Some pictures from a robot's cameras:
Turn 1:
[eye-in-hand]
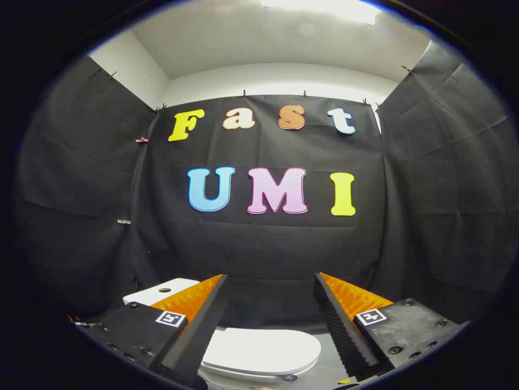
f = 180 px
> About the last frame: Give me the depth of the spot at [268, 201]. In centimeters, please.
about 102.5 centimetres
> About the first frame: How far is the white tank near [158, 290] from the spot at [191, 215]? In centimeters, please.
about 60.1 centimetres
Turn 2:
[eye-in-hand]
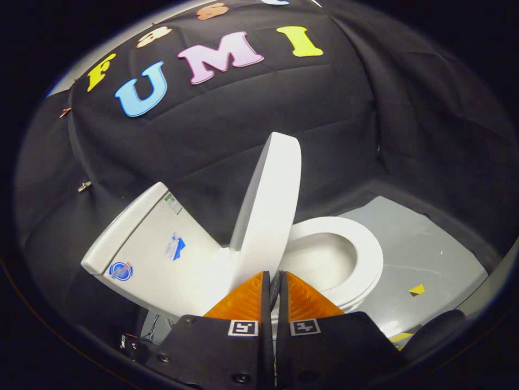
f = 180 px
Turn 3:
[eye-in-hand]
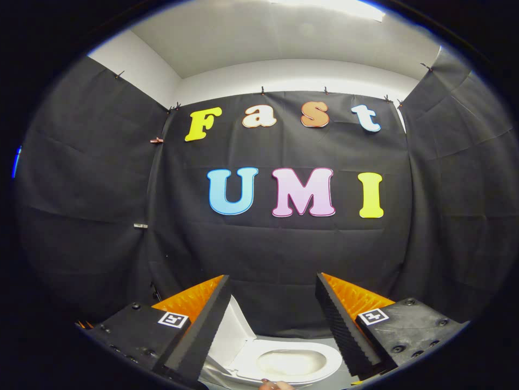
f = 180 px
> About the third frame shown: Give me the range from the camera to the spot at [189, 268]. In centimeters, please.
about 97.7 centimetres
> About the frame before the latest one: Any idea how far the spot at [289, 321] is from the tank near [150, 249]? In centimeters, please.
about 36.2 centimetres
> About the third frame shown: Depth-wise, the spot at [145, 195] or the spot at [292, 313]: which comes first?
the spot at [292, 313]
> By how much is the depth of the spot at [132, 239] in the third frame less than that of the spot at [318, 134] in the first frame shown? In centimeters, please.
26.0 centimetres
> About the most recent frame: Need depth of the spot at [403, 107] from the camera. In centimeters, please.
about 87.9 centimetres
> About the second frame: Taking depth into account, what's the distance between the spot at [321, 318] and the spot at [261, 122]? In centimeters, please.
about 79.5 centimetres
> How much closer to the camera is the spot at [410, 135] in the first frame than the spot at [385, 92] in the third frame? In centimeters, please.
28.4 centimetres
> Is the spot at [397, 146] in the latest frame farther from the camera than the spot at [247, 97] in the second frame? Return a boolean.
true
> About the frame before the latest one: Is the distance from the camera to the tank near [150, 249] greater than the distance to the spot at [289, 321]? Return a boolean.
true
